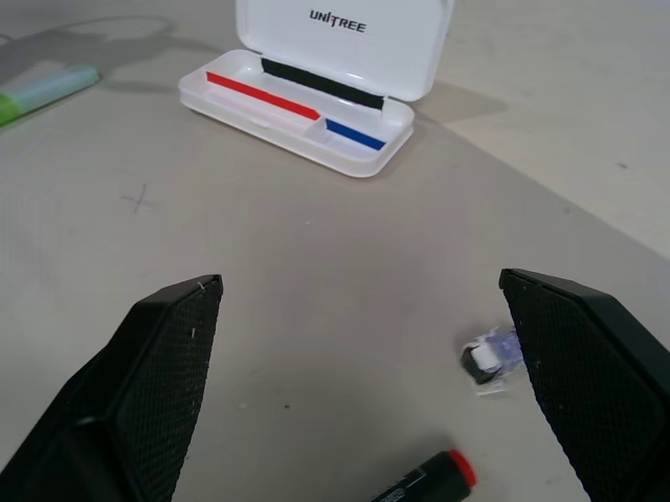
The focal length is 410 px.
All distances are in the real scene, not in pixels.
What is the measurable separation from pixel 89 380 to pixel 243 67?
1.276 feet

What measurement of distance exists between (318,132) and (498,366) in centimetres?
22.0

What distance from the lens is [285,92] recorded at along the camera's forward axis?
0.371m

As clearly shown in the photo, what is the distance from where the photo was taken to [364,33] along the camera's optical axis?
1.134 feet

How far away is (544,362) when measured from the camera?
0.270 feet

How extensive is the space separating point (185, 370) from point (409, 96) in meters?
0.329

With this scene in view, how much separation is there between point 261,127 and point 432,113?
14.7cm

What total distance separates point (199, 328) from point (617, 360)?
2.96 inches

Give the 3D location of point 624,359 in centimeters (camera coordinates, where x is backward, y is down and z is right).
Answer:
(-6.2, 1.7, 4.5)

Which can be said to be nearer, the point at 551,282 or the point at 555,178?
the point at 551,282

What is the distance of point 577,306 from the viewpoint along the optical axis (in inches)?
2.87

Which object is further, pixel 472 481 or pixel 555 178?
pixel 555 178

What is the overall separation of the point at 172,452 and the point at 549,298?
0.248 ft

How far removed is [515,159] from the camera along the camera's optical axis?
0.317m

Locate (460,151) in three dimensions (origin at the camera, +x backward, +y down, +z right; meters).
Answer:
(-0.323, -0.077, 0.104)

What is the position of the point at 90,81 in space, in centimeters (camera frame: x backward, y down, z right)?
(-38.7, -15.9, -22.4)

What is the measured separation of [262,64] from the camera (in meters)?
0.391

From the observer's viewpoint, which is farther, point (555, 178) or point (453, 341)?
point (555, 178)

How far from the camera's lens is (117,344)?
6.5cm

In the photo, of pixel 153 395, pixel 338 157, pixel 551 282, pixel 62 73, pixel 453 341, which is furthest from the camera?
pixel 62 73

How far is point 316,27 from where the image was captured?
365mm

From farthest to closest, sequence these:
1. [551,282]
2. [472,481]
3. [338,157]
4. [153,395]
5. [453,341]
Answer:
1. [338,157]
2. [453,341]
3. [472,481]
4. [551,282]
5. [153,395]

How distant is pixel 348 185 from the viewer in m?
0.299
